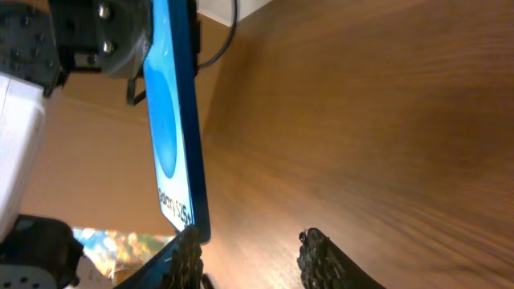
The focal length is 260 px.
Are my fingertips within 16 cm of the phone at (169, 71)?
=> yes
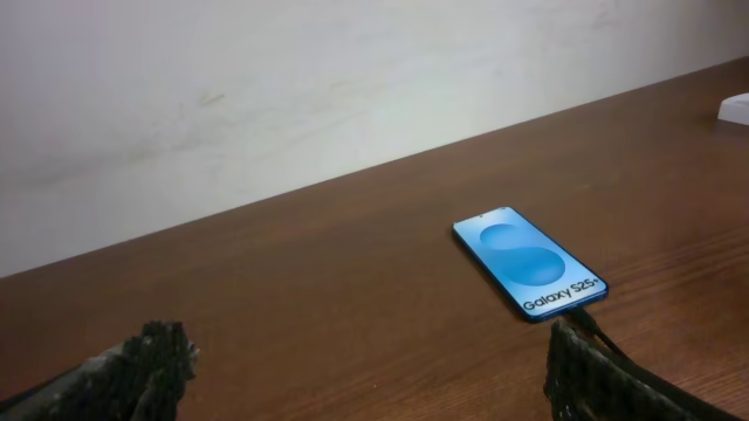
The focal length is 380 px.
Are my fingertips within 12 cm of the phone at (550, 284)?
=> no
